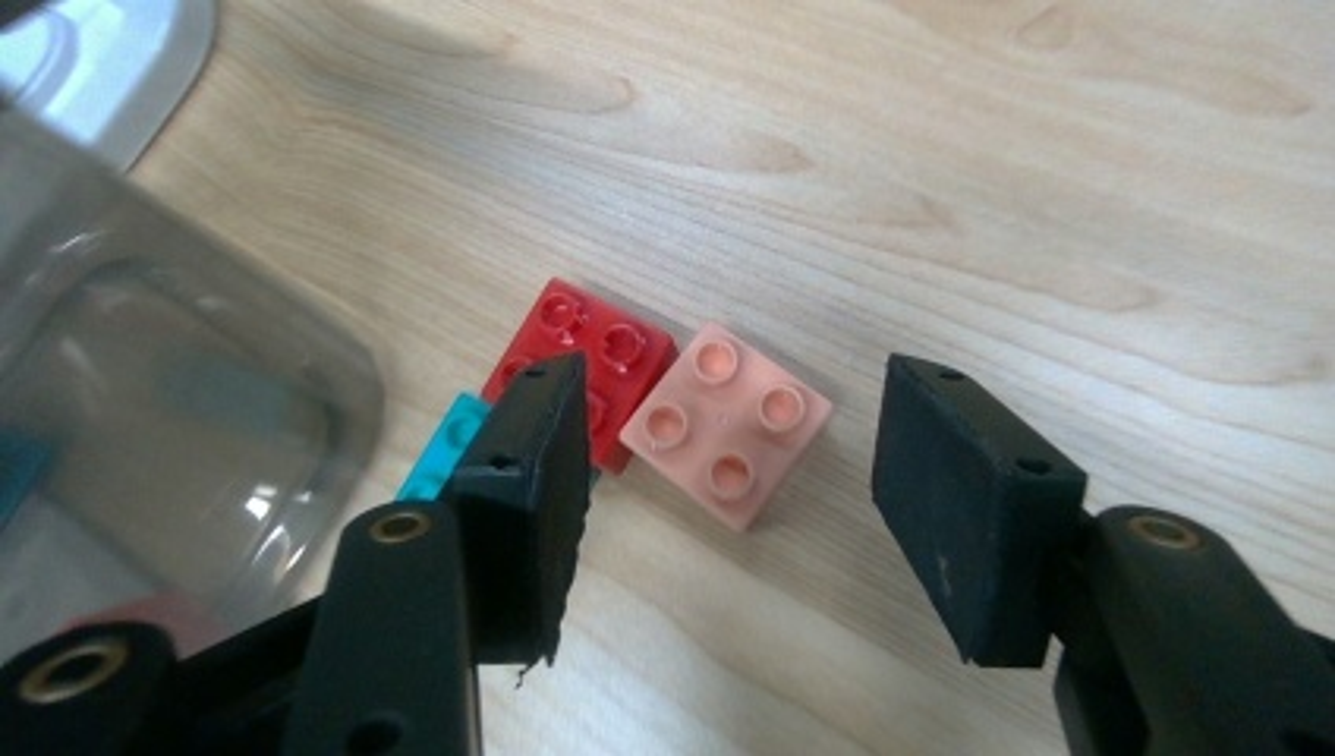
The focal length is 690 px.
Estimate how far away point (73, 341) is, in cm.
19.0
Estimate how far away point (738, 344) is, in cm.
14.1
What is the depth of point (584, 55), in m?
0.191
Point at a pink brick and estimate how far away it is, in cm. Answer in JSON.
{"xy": [725, 423], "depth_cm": 13.9}
